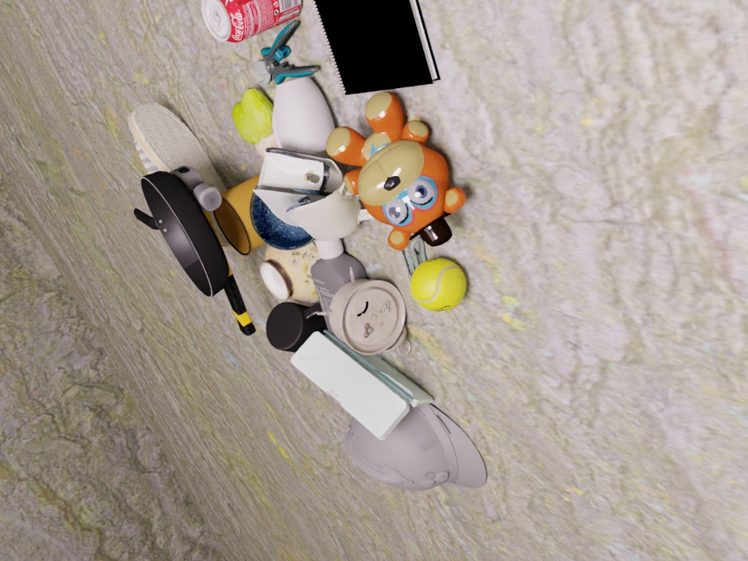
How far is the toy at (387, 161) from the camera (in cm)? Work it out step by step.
Edge pixels: (365, 115), (451, 234)
Physical span ≈ 16.2 cm
Apparent span = sqrt((451 - 365)^2 + (234 - 115)^2) = 147 px
Focal length ≈ 710 px
Depth = focal length * physical span / apparent span = 710 * 16.2 / 147 = 78.2 cm
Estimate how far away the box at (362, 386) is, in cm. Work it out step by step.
Edge pixels: (311, 334), (405, 417)
Physical span ≈ 18.9 cm
Apparent span = sqrt((405 - 311)^2 + (417 - 334)^2) = 125 px
Depth = focal length * physical span / apparent span = 710 * 18.9 / 125 = 107.4 cm
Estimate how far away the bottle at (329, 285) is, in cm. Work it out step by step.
Edge pixels: (340, 239), (327, 327)
Physical span ≈ 13.2 cm
Apparent span = sqrt((340 - 327)^2 + (327 - 239)^2) = 89 px
Depth = focal length * physical span / apparent span = 710 * 13.2 / 89 = 105.3 cm
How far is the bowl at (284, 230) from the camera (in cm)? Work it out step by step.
Edge pixels: (252, 195), (323, 196)
Physical span ≈ 10.0 cm
Apparent span = sqrt((323 - 252)^2 + (196 - 195)^2) = 71 px
Depth = focal length * physical span / apparent span = 710 * 10.0 / 71 = 100.0 cm
